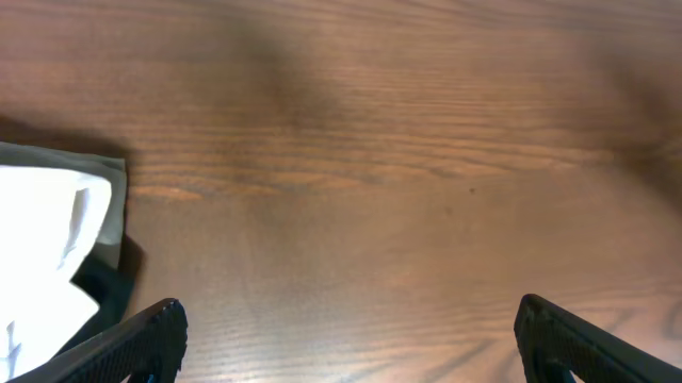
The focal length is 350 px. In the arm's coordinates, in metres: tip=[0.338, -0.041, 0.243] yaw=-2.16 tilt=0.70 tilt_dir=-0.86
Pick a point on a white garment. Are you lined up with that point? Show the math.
White garment: pixel (55, 200)
Spot straight below the gripper: (284, 280)
Gap right in the picture ~ -0.154 m
Gap up in the picture ~ 0.052 m
Picture right, in the arm's axes = (cos(yaw), sin(yaw)) = (cos(-2.16), sin(-2.16)) = (-0.556, -0.831)
Picture up, in the arm's axes = (-sin(yaw), cos(yaw)) = (0.831, -0.556)
Move = gap right * picture right + gap up * picture up = -0.154 * (-0.556, -0.831) + 0.052 * (0.831, -0.556) = (0.129, 0.099) m
New position = tip + move = (0.338, -0.041) + (0.129, 0.099) = (0.467, 0.058) m
Length of the move = sqrt(0.129**2 + 0.099**2) = 0.163 m
Lined up (within 0.02 m)? 0.163 >= 0.02, so no
